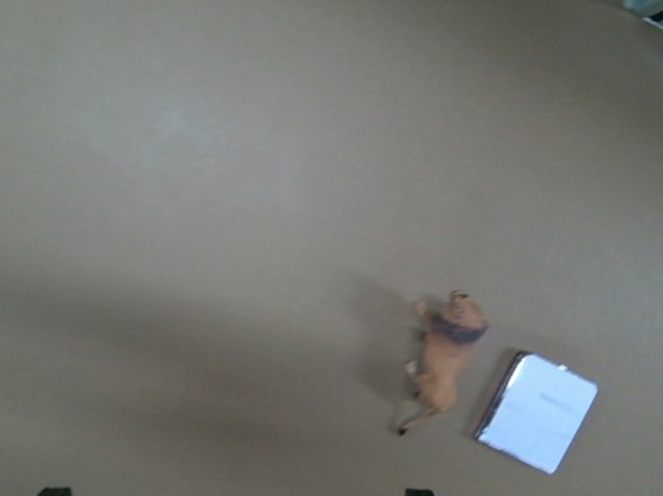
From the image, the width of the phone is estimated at 78 mm.
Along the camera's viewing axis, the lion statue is 416 mm out.
